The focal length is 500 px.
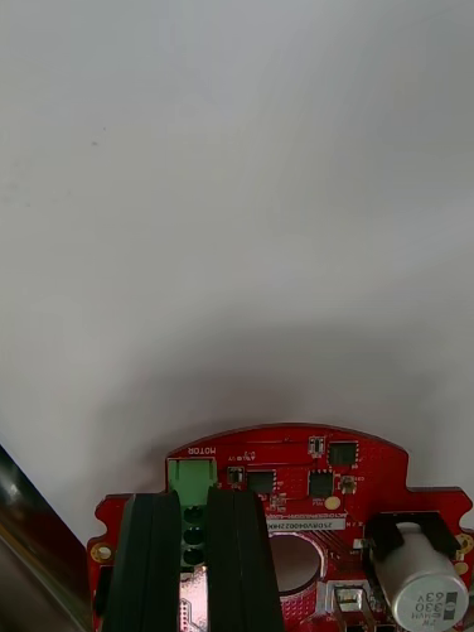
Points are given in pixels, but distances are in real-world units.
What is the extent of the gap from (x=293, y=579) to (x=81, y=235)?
0.099 metres

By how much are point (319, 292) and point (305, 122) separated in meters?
0.038

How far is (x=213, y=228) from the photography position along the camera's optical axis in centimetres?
10.8

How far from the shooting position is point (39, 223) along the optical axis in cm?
10.2

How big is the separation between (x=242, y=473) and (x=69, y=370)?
48mm

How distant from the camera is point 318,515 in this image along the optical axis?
0.126m

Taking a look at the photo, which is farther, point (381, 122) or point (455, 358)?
point (455, 358)

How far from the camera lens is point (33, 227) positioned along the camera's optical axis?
10.2 cm

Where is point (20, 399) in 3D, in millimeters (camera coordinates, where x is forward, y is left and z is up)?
(117, 52, -20)

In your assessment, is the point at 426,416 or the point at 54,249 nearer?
the point at 54,249

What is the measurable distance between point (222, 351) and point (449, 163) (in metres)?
0.066

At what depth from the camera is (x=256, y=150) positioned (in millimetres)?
103

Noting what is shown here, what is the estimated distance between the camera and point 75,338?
113 millimetres

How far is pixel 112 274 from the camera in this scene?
108 mm

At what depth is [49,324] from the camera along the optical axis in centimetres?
11.1

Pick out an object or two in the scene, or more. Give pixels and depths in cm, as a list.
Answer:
- green connector (192, 474): 11.6 cm
- white strip label (304, 525): 12.6 cm
- red circuit board (289, 515): 12.5 cm
- silver-topped capacitor (420, 588): 11.4 cm

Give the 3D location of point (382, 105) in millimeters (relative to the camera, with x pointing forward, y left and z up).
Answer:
(103, -31, 44)

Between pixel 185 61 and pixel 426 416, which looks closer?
pixel 185 61
